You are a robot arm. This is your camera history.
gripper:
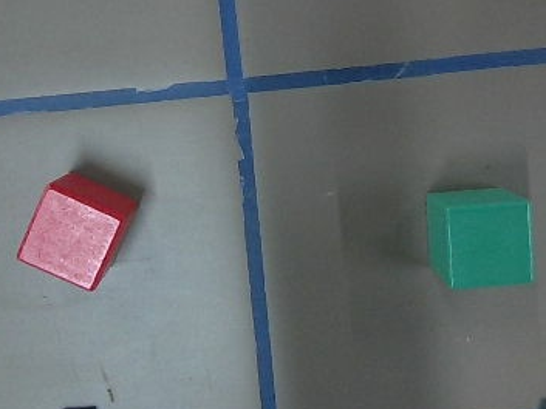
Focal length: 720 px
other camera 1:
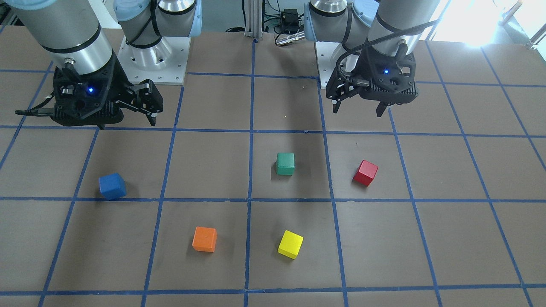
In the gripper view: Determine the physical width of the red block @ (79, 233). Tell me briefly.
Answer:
The red block @ (79, 233) has a width of 0.051 meters.
